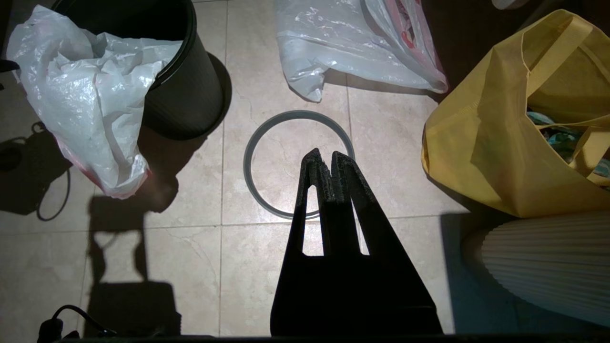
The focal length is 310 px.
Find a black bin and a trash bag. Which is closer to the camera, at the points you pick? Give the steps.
Black bin: pixel (183, 103), depth ≈ 56.7 cm
Trash bag: pixel (365, 38), depth ≈ 69.2 cm
Depths: 56.7 < 69.2
Answer: black bin
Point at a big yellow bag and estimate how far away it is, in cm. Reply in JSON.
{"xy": [490, 157], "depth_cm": 52.7}
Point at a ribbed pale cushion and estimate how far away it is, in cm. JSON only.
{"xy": [545, 254], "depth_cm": 40.0}
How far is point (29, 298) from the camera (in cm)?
64.3
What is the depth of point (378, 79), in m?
0.680
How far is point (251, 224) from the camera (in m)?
0.663
